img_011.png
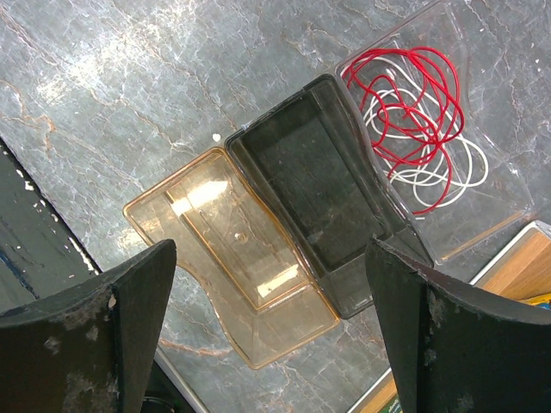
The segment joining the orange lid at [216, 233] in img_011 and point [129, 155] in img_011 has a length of 9.7 cm.
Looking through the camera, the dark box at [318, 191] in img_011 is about 29.1 cm away.
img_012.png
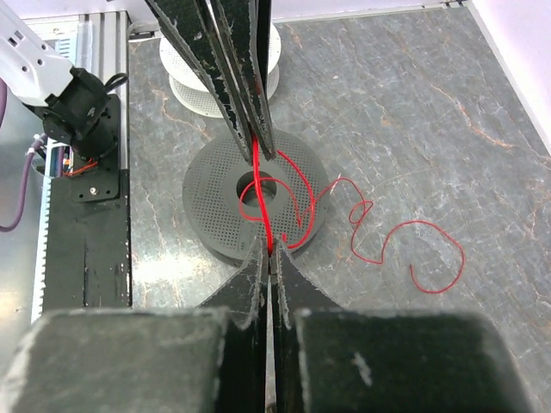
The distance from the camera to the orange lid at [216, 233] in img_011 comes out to 29.6 cm.
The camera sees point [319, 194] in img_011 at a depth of 29.2 cm.
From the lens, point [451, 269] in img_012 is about 49.1 cm away.
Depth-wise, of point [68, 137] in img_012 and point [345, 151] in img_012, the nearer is point [68, 137] in img_012.
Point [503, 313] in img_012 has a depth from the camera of 47.0 cm.
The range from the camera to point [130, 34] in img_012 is 65.8 cm.
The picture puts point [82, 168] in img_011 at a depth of 27.4 cm.
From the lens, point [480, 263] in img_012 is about 49.7 cm away.
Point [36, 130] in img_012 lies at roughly 55.5 cm from the camera.
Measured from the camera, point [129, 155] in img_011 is 27.3 cm away.
